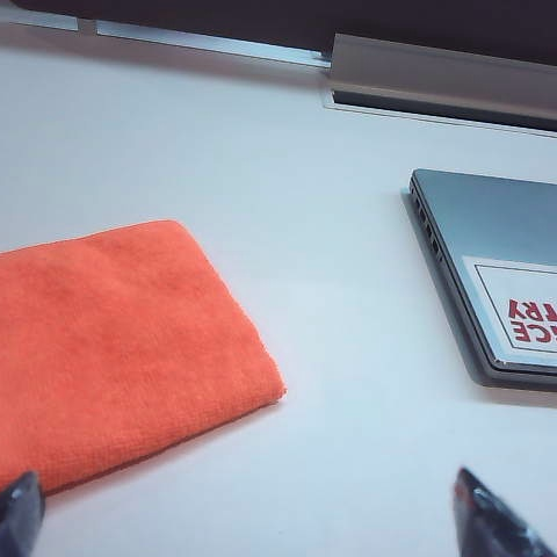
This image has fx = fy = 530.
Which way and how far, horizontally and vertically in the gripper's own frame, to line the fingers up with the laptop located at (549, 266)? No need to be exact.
right by 178 millimetres; down by 87 millimetres

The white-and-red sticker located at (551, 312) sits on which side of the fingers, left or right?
right

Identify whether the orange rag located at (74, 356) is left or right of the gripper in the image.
left

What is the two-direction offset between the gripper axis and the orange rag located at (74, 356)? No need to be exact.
left by 97 millimetres; down by 74 millimetres

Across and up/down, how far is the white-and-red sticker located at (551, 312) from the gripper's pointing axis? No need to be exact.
right by 161 millimetres; down by 93 millimetres

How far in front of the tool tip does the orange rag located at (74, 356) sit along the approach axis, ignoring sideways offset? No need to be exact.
135 millimetres

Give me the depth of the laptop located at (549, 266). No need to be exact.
361 millimetres

